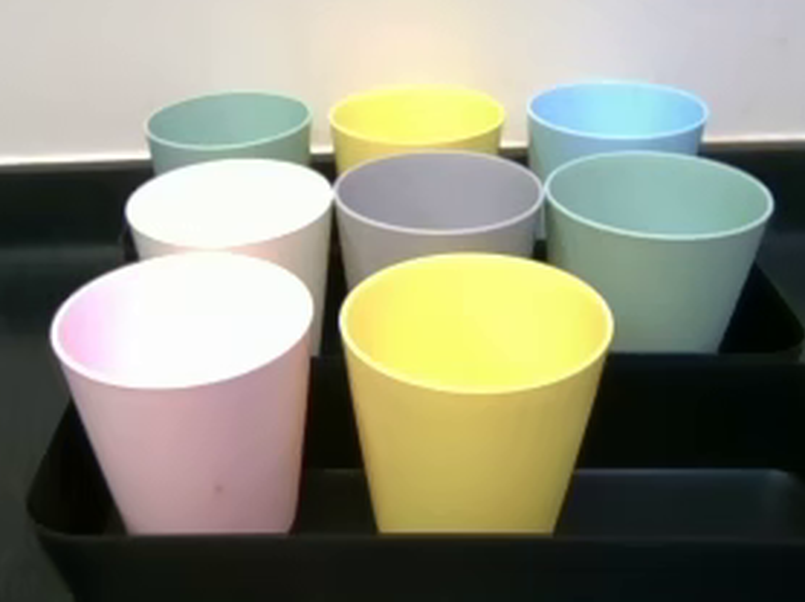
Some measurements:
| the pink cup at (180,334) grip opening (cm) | 6.3 |
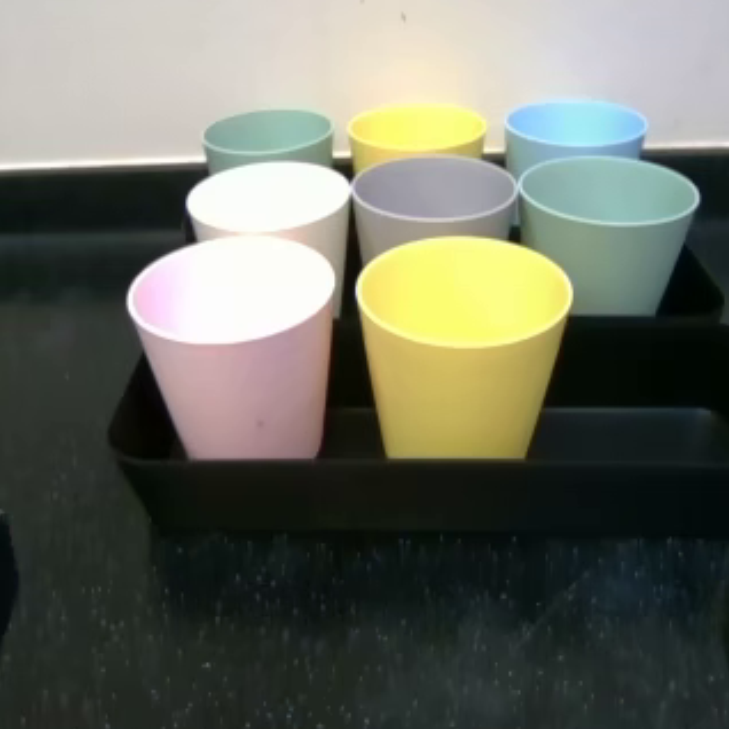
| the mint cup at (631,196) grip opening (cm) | 6.3 |
